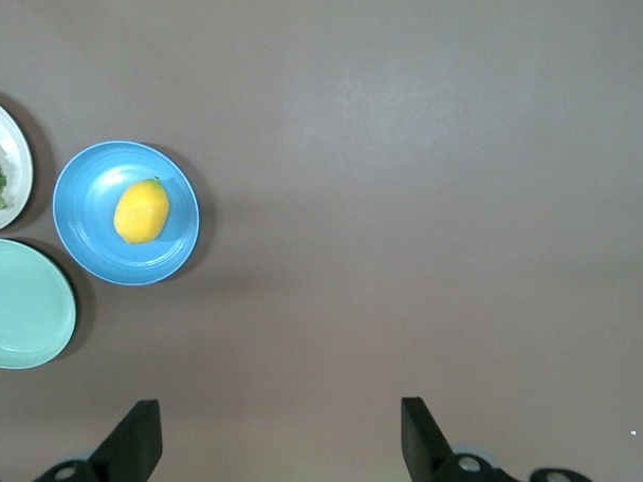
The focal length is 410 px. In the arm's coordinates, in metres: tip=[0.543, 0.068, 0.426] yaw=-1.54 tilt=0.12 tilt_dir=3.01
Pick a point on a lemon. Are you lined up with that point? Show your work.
Lemon: pixel (143, 206)
Spot straight below the gripper: (304, 227)
Offset right in the image ≈ -0.201 m
Offset up in the image ≈ 0.040 m
Image right, in the arm's axes = (cos(yaw), sin(yaw)) = (cos(-1.54), sin(-1.54)) = (0.031, -1.000)
Image up, in the arm's axes = (-sin(yaw), cos(yaw)) = (1.000, 0.031)
Move = offset right * image right + offset up * image up = -0.201 * (0.031, -1.000) + 0.040 * (1.000, 0.031) = (0.034, 0.202) m
Target = tip + move = (0.543, 0.068) + (0.034, 0.202) = (0.577, 0.270) m
Distance to move = sqrt(0.034^2 + 0.202^2) = 0.205 m
Lined up (within 0.02 m)? 0.205 >= 0.02, so no
